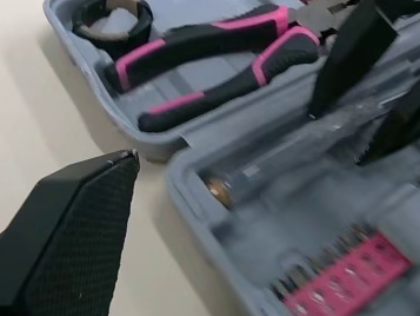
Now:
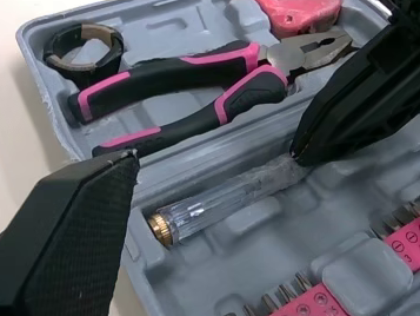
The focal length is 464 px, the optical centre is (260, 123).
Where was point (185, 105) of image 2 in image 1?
[220, 70]
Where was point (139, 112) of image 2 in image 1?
[175, 79]
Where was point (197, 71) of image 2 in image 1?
[228, 36]
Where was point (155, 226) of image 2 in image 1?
[213, 188]
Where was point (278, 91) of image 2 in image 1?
[312, 51]
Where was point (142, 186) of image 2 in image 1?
[194, 149]
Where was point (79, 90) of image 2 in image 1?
[113, 59]
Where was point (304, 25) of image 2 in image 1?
out of view
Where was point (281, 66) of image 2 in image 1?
[312, 28]
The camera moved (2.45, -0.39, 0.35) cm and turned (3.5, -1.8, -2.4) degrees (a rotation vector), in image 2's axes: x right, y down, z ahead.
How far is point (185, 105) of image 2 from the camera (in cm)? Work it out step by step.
Same point in image 1: (220, 70)
Lens distortion: small
Without the rotation = (220, 70) rotated by (-3.5, 1.8, 2.4) degrees = (236, 97)
Shift in x = 236 - 185 = 51 px
Pixels from centre = 236 - 260 = -24 px
Depth = (focal length × move right - pixels from centre × move ahead) / shift = (464 × 2.45 - (-24) × 0.35) / 51 = (1136.8 - (-8.4)) / 51 = 1145.2 / 51 = 22.5 cm
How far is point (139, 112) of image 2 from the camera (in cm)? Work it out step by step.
Same point in image 1: (175, 79)
Lens distortion: small
Without the rotation = (175, 79) rotated by (-3.5, 1.8, 2.4) degrees = (192, 104)
Shift in x = 192 - 139 = 53 px
Pixels from centre = 192 - 260 = -68 px
Depth = (focal length × move right - pixels from centre × move ahead) / shift = (464 × 2.45 - (-68) × 0.35) / 53 = (1136.8 - (-23.8)) / 53 = 1160.6 / 53 = 21.9 cm
